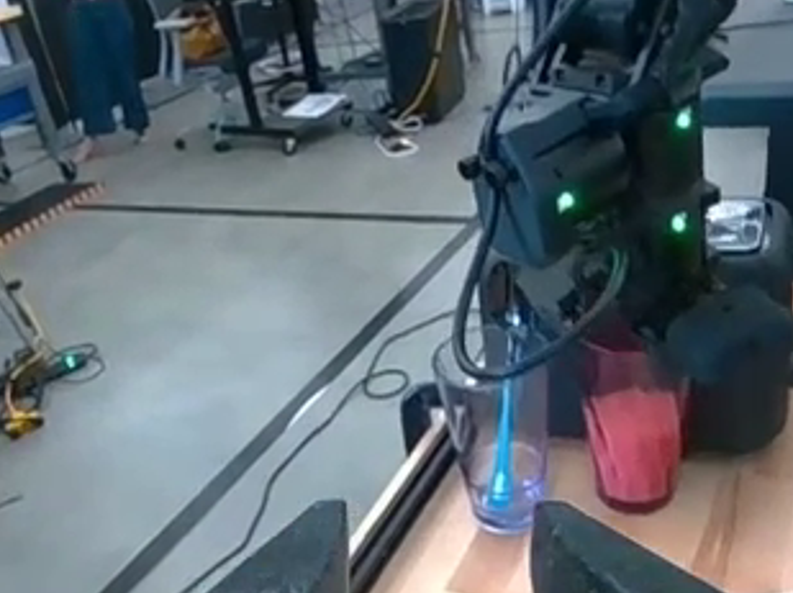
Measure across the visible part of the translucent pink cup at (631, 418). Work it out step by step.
True span ≈ 7.2 cm
Endpoints: (586, 418), (683, 418)
Apparent span = 683 − 586 = 97 px
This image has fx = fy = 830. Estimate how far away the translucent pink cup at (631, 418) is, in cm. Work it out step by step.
Distance from the camera = focal length × true span ÷ apparent span = 830 × 7.2 ÷ 97 = 61.6 cm
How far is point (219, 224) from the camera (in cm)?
375.2
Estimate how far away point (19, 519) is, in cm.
221.0
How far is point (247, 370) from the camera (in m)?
2.630
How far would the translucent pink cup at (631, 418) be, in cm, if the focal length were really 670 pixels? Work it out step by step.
Distance from the camera = focal length × true span ÷ apparent span = 670 × 7.2 ÷ 97 = 49.7 cm
